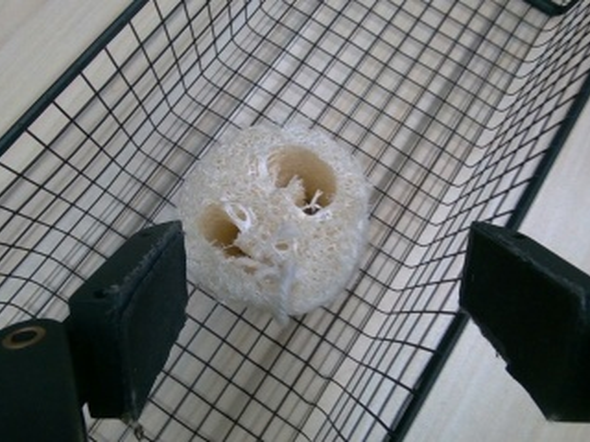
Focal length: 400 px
- Is the loofah sponge less broad than 4 inches?
- yes
- vertically in the picture, does the basket at (445, 85) go down or up to reach the loofah sponge?
- down
- Can you tell whether the basket at (445, 85) is farther from the camera or closer to it than the loofah sponge?
- farther
